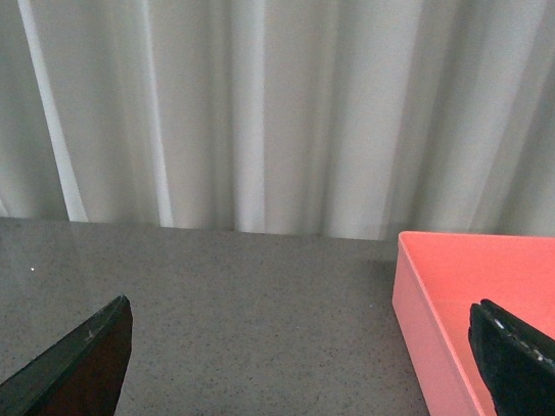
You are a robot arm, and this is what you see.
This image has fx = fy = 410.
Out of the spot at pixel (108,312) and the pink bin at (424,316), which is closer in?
The spot at pixel (108,312) is closer to the camera.
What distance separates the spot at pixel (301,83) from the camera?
Its depth is about 58.2 cm.
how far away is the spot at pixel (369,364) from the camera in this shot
About 45.0 cm.
